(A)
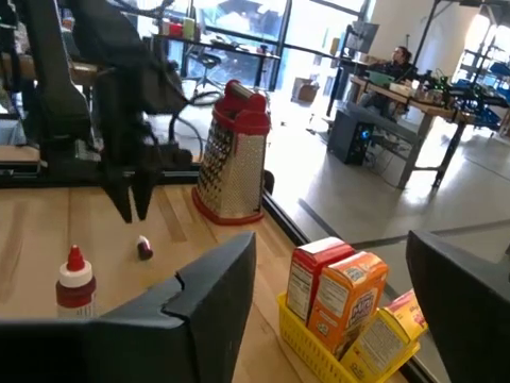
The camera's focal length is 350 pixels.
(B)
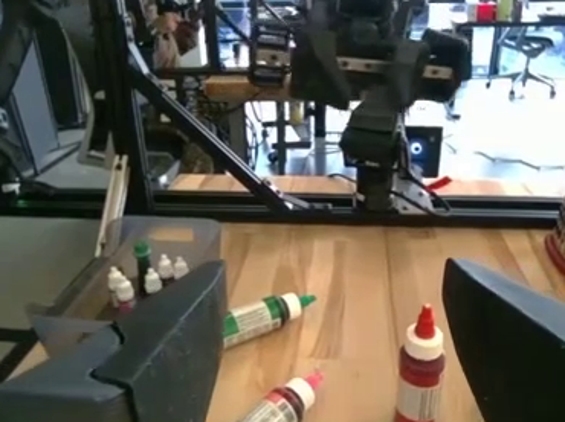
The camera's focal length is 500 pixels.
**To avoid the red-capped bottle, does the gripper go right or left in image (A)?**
Right

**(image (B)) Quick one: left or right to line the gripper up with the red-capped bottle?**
Right

